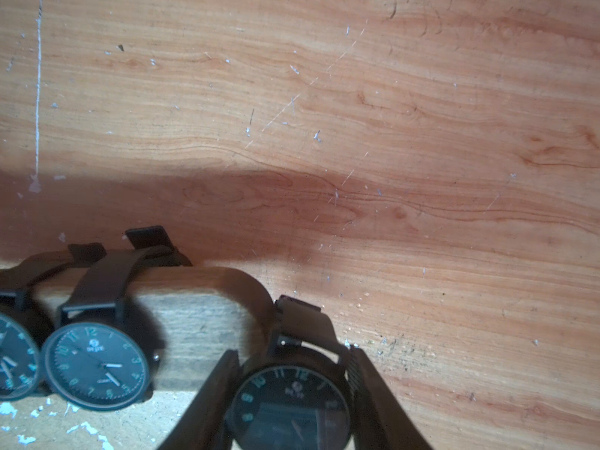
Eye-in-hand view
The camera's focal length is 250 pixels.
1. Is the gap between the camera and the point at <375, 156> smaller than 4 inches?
No.
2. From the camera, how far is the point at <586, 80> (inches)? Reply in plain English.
About 7.0 inches.
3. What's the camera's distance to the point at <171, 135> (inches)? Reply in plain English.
7.3 inches from the camera.
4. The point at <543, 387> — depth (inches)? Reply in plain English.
The point at <543, 387> sits about 7.2 inches away.
